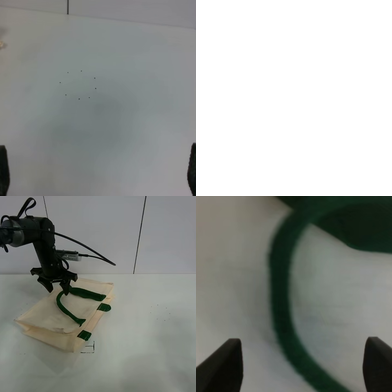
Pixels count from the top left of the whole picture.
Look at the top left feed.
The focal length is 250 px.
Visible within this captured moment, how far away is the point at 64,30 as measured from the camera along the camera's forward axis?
2.137 feet

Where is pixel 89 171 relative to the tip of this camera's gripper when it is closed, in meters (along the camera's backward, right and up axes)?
(-0.268, -0.012, -0.085)

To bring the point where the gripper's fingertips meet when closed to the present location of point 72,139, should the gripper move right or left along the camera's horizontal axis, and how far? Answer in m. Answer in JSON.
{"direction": "left", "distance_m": 0.042}

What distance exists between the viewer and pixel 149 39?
652 millimetres

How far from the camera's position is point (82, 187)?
37.0 cm

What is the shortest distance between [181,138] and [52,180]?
9.18 inches

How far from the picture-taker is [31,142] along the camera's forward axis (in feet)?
1.360

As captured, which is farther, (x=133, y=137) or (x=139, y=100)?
(x=139, y=100)

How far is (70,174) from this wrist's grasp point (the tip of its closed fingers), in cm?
27.9

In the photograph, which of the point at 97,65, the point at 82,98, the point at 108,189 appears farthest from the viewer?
the point at 97,65

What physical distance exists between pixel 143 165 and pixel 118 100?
0.142 meters

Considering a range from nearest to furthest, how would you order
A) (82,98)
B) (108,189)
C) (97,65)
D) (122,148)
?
(108,189) → (122,148) → (82,98) → (97,65)

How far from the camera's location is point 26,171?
379mm

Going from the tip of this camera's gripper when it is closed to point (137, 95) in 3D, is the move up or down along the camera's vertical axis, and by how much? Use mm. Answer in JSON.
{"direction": "up", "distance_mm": 35}

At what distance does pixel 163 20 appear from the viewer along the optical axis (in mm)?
707

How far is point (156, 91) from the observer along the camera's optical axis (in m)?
0.524

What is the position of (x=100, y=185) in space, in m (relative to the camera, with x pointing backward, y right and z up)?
(-0.375, 0.003, -0.131)

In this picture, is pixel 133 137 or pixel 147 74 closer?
pixel 133 137

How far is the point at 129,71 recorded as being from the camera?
1.835 ft

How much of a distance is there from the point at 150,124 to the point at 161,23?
1.216ft

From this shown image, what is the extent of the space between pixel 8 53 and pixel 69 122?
9.60 inches

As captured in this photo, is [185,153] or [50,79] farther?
[50,79]

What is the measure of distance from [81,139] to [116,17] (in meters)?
0.421

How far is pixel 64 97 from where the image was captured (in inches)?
19.36

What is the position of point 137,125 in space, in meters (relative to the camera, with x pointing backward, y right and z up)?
(-0.460, 0.073, -0.050)

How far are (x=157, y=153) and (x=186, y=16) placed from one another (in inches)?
17.36

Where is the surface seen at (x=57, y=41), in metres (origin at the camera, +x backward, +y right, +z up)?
(-0.615, -0.101, 0.139)
